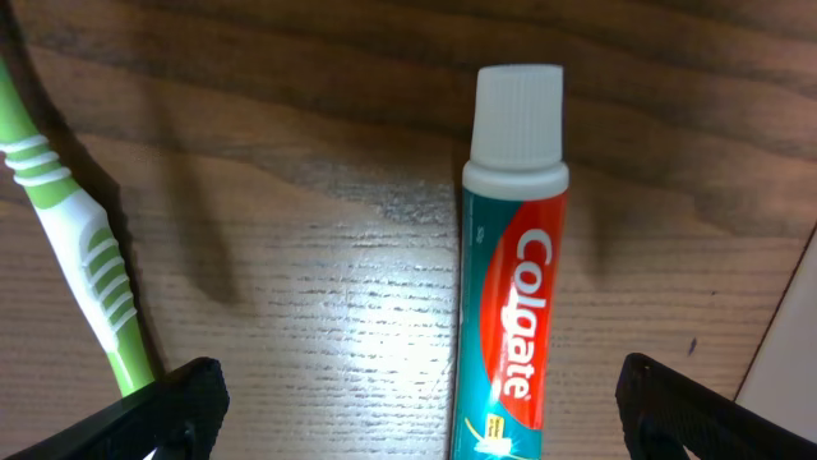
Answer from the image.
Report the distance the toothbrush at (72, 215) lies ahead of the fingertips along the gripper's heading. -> 0.009 m.
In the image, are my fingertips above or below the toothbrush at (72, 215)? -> Below.
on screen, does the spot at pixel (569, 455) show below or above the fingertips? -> Below.
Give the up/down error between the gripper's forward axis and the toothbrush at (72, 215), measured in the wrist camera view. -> Up: 0.037 m.
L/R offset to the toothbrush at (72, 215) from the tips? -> Left: 0.071 m.
